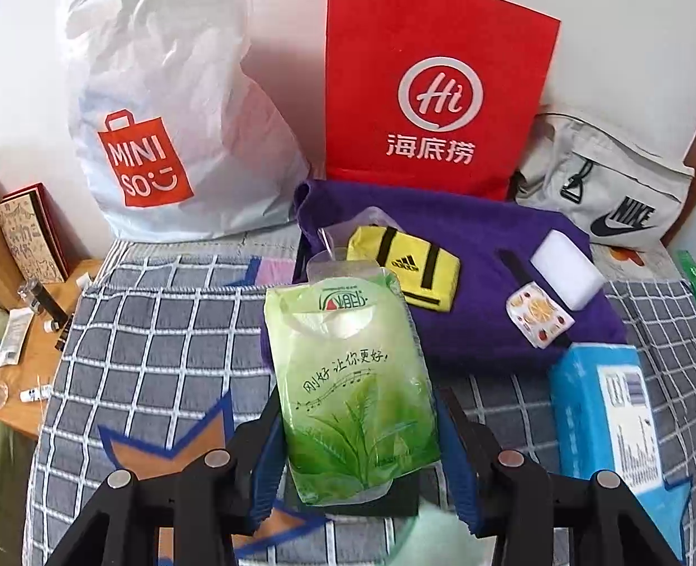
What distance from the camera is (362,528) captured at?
19.8 cm

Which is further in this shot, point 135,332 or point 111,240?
point 111,240

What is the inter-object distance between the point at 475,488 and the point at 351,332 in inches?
2.46

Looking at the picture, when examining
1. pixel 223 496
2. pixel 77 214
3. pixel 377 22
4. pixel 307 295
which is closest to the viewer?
pixel 223 496

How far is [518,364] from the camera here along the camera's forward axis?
262mm

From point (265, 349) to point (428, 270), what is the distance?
0.166 metres

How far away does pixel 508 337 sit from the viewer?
30.0 cm

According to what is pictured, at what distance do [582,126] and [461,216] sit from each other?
8.06 inches

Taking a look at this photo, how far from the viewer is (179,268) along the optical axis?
33.4cm

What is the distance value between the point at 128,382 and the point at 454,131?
0.403 metres

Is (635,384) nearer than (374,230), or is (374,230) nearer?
(635,384)

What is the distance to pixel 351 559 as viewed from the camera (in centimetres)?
18.3

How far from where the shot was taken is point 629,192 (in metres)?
0.340

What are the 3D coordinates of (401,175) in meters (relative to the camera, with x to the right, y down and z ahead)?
(0.060, -0.123, 0.376)

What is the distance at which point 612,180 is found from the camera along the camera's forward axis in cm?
33.7

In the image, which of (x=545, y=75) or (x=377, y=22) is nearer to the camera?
(x=377, y=22)

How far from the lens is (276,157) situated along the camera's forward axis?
32.4 cm

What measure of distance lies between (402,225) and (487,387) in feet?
0.658

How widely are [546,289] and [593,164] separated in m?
0.186

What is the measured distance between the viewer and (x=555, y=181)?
0.376m

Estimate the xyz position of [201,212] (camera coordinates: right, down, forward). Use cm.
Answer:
(-14.4, -7.1, 31.2)

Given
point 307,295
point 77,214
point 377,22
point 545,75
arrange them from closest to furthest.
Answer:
point 307,295 → point 377,22 → point 545,75 → point 77,214

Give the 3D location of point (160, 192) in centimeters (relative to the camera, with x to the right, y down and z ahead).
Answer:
(-17.3, -8.6, 27.6)
